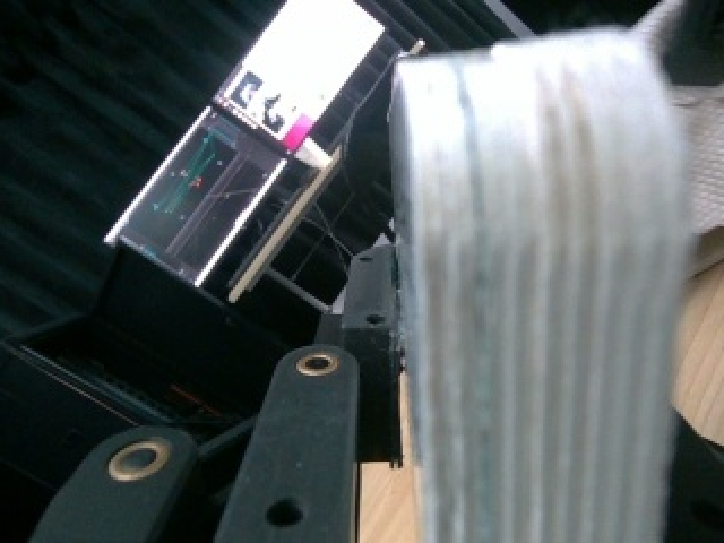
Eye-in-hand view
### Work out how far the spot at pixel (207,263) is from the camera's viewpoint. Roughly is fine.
I'd estimate 177 cm.

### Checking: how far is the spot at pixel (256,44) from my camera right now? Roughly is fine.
188 cm.

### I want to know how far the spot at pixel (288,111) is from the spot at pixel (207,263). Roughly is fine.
About 66 cm.

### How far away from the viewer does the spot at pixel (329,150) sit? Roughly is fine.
It's roughly 171 cm from the lens.

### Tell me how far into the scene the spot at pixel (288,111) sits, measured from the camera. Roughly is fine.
I'd estimate 190 cm.

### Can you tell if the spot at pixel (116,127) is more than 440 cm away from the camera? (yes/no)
No

